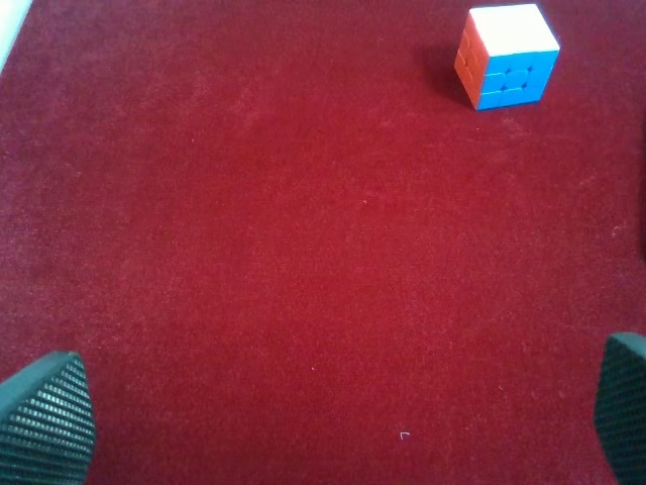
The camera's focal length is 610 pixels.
From where this photo was taken, how far away is point (x=318, y=195)?
0.453 meters.

distance from camera to point (x=13, y=418)?
0.093 meters.

How much is the distance from point (x=591, y=317) to point (x=13, y=418)?
0.383 meters.

Is point (x=287, y=331) out past 0.24 meters from the camera? (Y/N)
Y.

Depth check: is point (x=604, y=376) in front of point (x=591, y=317) from the camera's point of view? (Y/N)
Y.

